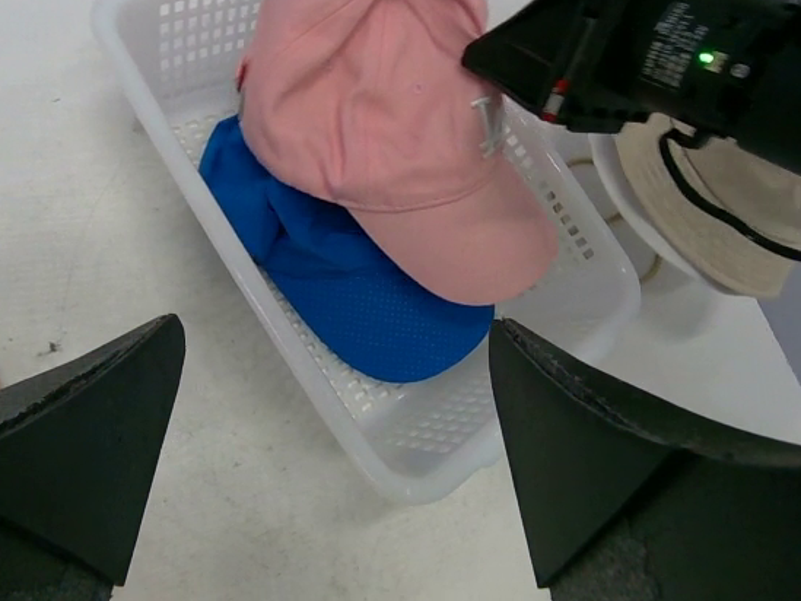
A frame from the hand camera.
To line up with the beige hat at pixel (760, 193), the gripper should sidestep right.
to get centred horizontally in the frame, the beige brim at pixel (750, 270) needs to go left.
